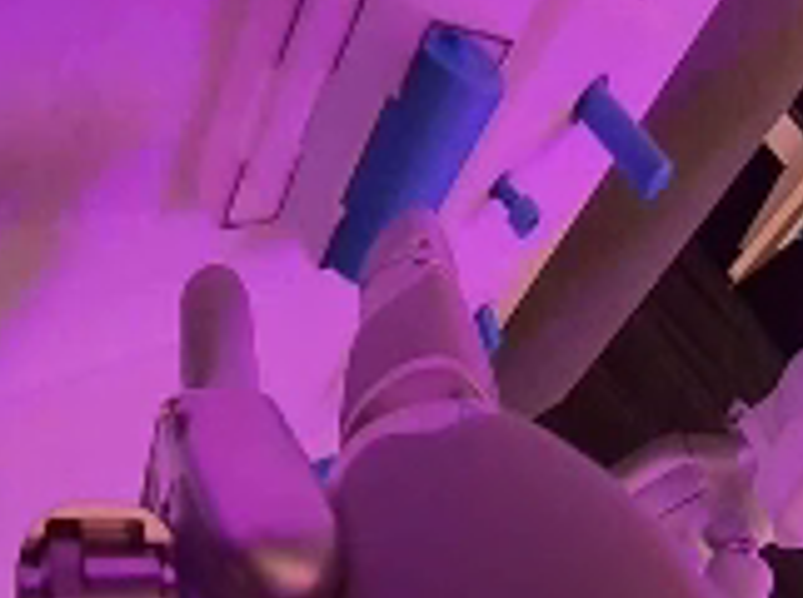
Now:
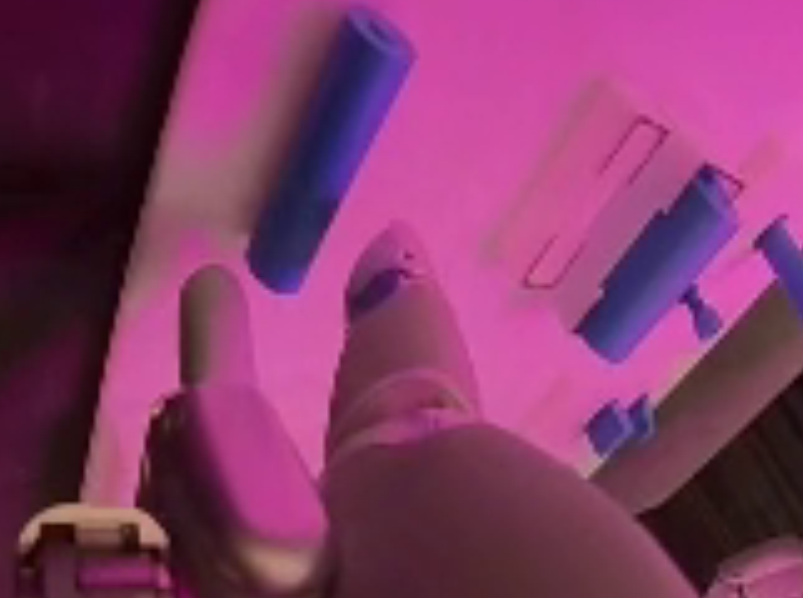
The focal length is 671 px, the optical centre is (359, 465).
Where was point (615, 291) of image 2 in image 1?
[358, 204]
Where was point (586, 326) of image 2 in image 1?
[333, 254]
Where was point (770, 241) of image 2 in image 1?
[589, 109]
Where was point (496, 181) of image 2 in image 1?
[150, 113]
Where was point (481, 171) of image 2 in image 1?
[120, 107]
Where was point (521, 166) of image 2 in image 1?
[180, 85]
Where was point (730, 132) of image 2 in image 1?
out of view
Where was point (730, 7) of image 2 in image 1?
out of view
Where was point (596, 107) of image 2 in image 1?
out of view
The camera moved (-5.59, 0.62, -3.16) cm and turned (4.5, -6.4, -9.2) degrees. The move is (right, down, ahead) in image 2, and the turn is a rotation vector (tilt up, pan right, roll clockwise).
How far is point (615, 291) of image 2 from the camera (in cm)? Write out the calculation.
Same point in image 1: (358, 204)
Lens distortion: too large to triangulate
Depth ~ 20.7 cm
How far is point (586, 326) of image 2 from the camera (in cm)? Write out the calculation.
Same point in image 1: (333, 254)
Lens distortion: too large to triangulate
Depth ~ 22.0 cm
